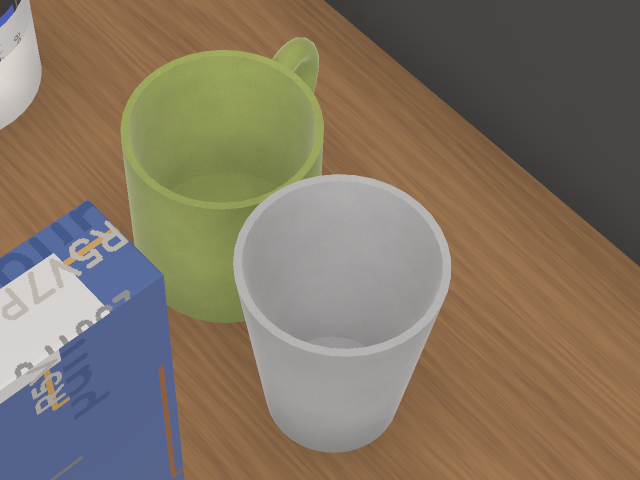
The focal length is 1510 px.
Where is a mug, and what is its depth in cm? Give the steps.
Pixel: (215, 155)
Endpoints: (216, 50), (236, 321)
Size in pixels = sqrt((236 - 216)^2 + (321 - 50)^2) = 272 px
Real size: about 10.9 cm
Depth = focal length * real size / size in pixels = 1510 * 10.9 / 272 = 60.5 cm
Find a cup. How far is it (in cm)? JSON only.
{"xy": [339, 295], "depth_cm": 58.4}
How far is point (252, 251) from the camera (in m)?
0.53
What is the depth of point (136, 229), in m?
0.59
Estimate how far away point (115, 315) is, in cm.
40.4
